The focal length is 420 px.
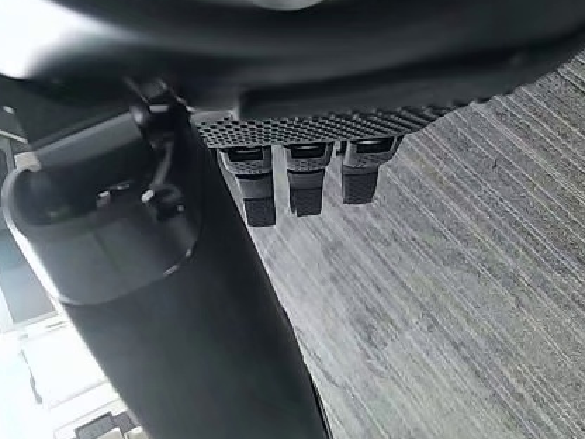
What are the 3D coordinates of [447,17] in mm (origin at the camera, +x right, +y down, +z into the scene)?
(17, -22, 51)

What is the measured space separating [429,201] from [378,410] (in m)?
0.54

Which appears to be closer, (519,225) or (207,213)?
(207,213)

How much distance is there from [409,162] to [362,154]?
0.62 metres

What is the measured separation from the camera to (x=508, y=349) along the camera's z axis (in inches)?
28.22

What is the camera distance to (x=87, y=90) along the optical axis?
0.06 m

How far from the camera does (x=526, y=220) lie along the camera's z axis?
0.65 meters

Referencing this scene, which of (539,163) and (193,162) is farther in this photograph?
(539,163)

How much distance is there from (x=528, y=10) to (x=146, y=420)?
0.07m

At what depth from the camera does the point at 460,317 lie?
76.7cm

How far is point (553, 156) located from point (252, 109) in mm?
643

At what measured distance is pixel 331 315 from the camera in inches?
40.65

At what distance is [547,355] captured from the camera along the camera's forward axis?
2.206ft

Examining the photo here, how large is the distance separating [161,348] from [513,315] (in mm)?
747

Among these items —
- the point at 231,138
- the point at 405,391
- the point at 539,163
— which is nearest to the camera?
the point at 231,138

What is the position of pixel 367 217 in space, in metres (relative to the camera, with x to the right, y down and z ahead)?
(0.146, -0.002, 0.860)

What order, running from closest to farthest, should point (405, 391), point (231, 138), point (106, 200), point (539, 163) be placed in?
1. point (106, 200)
2. point (231, 138)
3. point (539, 163)
4. point (405, 391)

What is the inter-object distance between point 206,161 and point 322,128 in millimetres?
47

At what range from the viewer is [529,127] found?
0.61 meters

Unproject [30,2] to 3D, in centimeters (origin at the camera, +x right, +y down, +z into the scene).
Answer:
(-2.8, -2.3, 4.5)

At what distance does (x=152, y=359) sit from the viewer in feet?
0.20

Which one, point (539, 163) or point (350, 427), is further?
point (350, 427)

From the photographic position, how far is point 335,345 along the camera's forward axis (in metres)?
1.06
